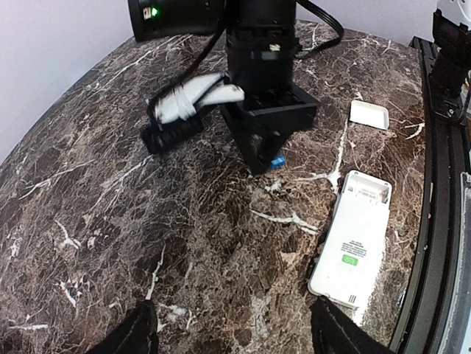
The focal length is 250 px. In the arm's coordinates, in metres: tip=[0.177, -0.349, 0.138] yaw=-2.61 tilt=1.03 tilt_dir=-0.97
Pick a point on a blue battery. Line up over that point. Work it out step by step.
Blue battery: pixel (278, 162)
Going straight down, the gripper lands at: (252, 322)
Gap right in the picture ≈ 0.036 m
Gap up in the picture ≈ 0.156 m
Picture right, in the arm's axes = (cos(yaw), sin(yaw)) = (cos(-2.61), sin(-2.61)) = (-0.862, -0.507)
Picture up, in the arm's axes = (-sin(yaw), cos(yaw)) = (0.507, -0.862)
Move = gap right · picture right + gap up · picture up = 0.036 · (-0.862, -0.507) + 0.156 · (0.507, -0.862) = (0.048, -0.153) m
Target = tip + move = (0.177, -0.349) + (0.048, -0.153) = (0.225, -0.502) m
Length of the move = √(0.048² + (-0.153)²) = 0.160 m
Lined up before the move (within 0.02 m)? 0.160 ≥ 0.02, so no
